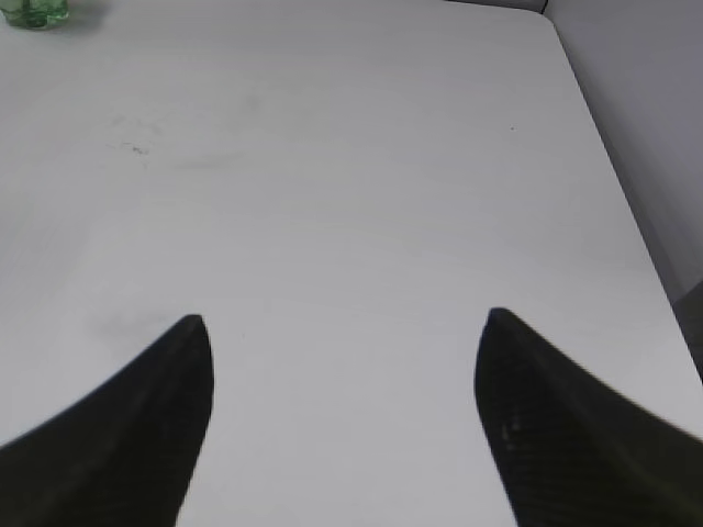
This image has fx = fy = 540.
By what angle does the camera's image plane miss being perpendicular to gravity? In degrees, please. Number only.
36
